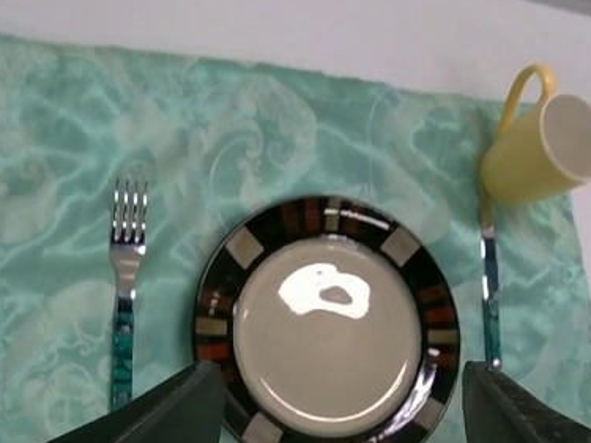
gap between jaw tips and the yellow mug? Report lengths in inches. From the end effector fingertips to the yellow mug it is 16.4 in.
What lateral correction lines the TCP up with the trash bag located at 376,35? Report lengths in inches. No trash bag in view, so I can't say.
